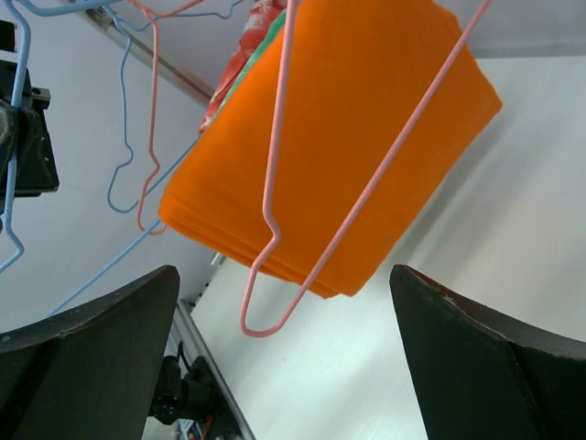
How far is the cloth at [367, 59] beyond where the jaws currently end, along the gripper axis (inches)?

8.3 inches.

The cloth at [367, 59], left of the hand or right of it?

Right.

